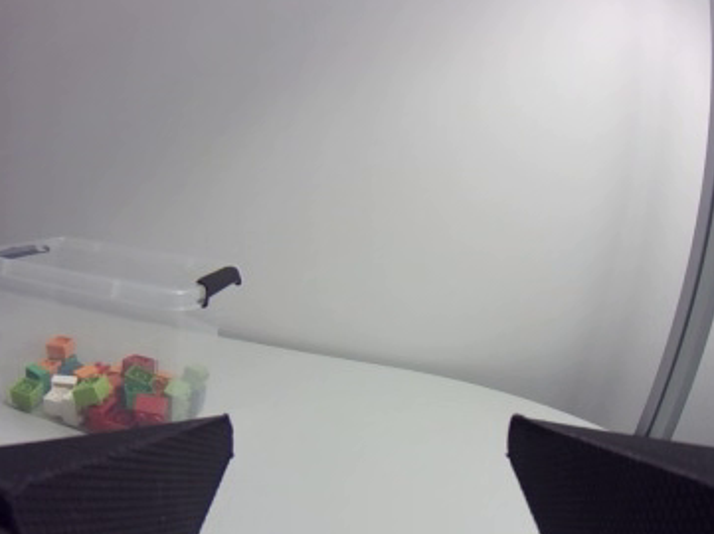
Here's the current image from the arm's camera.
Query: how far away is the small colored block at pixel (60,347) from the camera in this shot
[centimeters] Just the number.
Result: 36.2
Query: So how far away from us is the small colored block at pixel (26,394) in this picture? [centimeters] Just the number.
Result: 38.2
